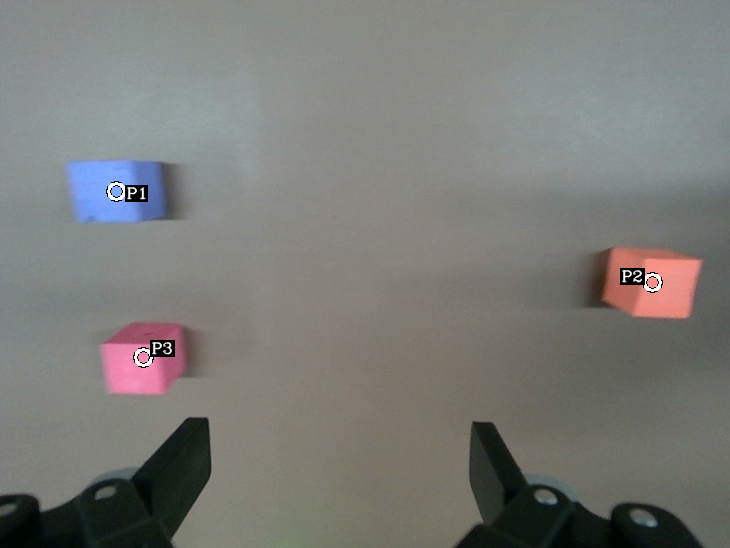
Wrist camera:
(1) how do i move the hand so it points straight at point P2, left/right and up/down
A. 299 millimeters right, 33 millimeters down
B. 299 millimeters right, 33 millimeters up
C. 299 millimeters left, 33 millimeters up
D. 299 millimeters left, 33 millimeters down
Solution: B
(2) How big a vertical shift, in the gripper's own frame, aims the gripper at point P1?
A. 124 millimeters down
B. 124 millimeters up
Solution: B
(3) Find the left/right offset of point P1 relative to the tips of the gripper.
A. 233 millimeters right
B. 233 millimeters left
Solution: B
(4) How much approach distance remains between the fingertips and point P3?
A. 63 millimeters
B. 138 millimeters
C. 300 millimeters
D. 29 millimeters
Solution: C
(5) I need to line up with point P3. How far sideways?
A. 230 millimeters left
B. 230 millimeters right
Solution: A
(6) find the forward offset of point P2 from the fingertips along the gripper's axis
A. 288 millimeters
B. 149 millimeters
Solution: A
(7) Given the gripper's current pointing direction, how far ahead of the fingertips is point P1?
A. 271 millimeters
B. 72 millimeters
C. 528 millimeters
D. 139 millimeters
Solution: A
